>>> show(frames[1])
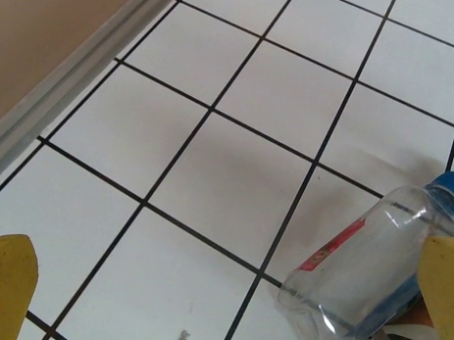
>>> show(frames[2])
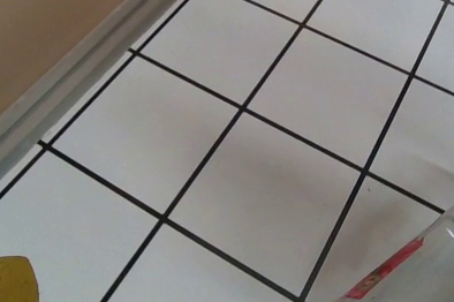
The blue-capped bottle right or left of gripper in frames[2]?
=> right
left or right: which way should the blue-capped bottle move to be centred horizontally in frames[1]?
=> left
